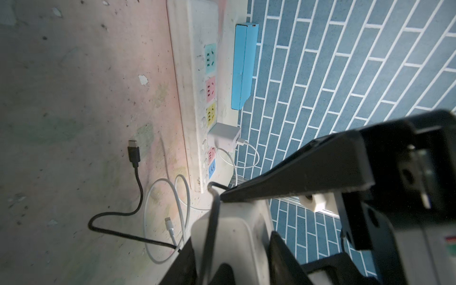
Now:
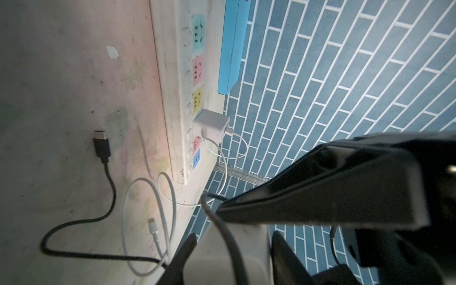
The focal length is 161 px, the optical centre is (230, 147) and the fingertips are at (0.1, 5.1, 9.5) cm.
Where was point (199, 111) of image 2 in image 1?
[213, 125]
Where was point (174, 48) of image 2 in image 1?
[190, 72]
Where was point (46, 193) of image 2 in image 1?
[92, 189]
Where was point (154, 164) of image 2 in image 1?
[173, 172]
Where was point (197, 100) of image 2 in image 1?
[211, 115]
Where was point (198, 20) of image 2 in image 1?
[209, 48]
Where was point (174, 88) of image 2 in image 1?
[190, 105]
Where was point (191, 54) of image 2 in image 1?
[204, 76]
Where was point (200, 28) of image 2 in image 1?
[212, 54]
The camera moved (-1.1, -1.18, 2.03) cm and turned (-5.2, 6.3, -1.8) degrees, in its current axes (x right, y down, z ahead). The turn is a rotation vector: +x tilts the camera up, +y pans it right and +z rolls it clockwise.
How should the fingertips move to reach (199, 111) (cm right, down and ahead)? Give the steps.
In image 1: (213, 125)
Lens distortion: small
Without the rotation = (213, 125) rotated by (5.2, -6.3, 1.8) degrees = (195, 109)
Disparity in x = 195 - 199 = -4 px, too small to triangulate
Depth by eye ≈ 28.6 cm
Right of the camera ≈ -5.5 cm
Down from the camera ≈ -5.9 cm
From the fingertips = (right, down, depth) - fingertips = (-5.5, -5.9, 28.6) - (0.1, 5.1, 9.5) = (-5.6, -11.0, 19.1) cm
Between the fingers? no
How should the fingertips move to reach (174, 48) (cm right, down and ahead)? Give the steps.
In image 1: (190, 72)
Lens distortion: small
Without the rotation = (190, 72) rotated by (5.2, -6.3, 1.8) degrees = (171, 49)
Disparity in x = 171 - 174 = -3 px, too small to triangulate
Depth by eye ≈ 17.4 cm
Right of the camera ≈ -6.0 cm
Down from the camera ≈ -10.1 cm
From the fingertips = (right, down, depth) - fingertips = (-6.0, -10.1, 17.4) - (0.1, 5.1, 9.5) = (-6.1, -15.2, 7.9) cm
Between the fingers? no
